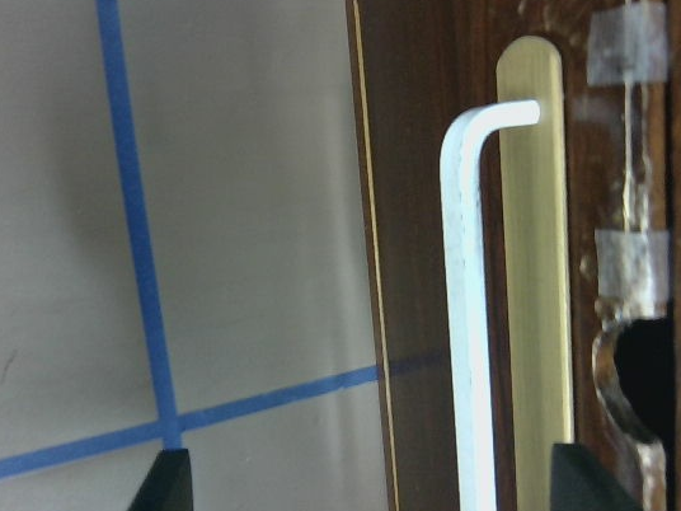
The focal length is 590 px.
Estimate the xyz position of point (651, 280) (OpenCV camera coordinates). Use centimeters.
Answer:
(8.7, 0.7, 16.8)

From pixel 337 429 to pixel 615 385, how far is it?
0.673 feet

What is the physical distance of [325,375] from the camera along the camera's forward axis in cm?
35.5

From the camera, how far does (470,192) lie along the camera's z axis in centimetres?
18.9

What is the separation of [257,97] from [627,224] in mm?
210

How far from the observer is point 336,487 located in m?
0.37

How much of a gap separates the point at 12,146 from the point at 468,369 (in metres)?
0.23

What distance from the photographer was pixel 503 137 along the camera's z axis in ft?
0.68

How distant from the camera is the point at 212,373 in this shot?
1.070ft

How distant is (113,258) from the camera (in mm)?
298

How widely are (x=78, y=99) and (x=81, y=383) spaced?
0.468 ft

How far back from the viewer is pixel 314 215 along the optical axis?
34.0 centimetres

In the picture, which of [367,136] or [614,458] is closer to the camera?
[614,458]

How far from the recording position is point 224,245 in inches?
12.63

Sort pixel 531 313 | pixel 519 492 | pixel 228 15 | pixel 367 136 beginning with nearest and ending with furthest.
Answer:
pixel 531 313, pixel 519 492, pixel 228 15, pixel 367 136

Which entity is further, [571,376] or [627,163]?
[571,376]

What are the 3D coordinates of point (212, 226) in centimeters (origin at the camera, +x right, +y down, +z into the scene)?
(-6.9, -1.6, 31.7)

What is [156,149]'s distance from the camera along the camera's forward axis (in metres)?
0.30

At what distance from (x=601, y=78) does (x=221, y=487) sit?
0.28 m

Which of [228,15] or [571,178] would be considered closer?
[571,178]

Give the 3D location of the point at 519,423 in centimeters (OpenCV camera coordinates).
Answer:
(6.6, 6.3, 22.3)

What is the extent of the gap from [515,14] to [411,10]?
0.08 metres

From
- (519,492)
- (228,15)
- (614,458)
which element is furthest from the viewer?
(228,15)
